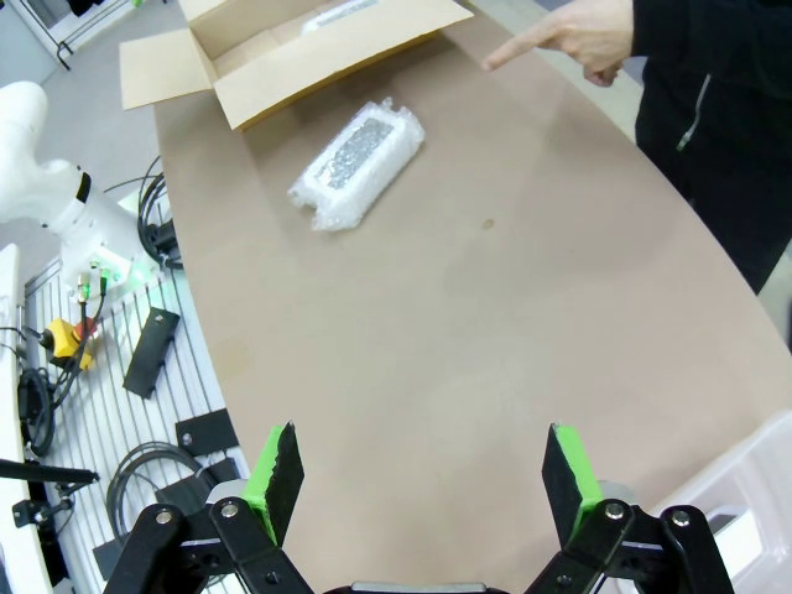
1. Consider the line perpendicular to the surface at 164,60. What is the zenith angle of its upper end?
About 23°
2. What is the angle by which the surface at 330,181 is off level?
About 7°
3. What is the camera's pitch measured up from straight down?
About 23°
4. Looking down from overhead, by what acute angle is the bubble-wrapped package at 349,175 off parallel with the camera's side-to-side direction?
About 52°
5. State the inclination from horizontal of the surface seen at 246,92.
About 1°
